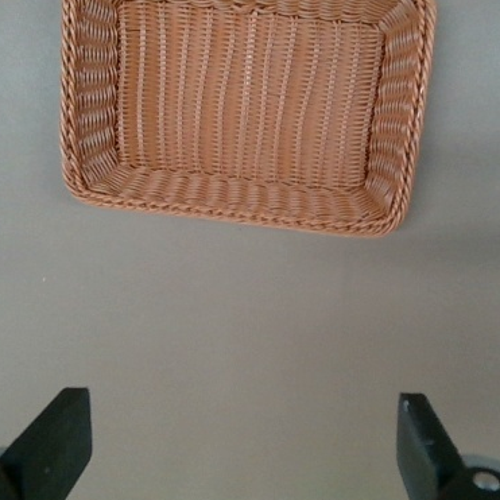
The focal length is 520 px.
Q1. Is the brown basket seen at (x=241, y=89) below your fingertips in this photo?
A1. No

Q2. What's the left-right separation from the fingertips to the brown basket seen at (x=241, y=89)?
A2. Left: 2.8 cm

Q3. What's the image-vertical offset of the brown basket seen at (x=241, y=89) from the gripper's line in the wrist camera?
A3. Up: 16.9 cm

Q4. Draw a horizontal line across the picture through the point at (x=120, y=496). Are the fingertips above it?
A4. Yes

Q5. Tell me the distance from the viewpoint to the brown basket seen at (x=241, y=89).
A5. About 54.9 cm

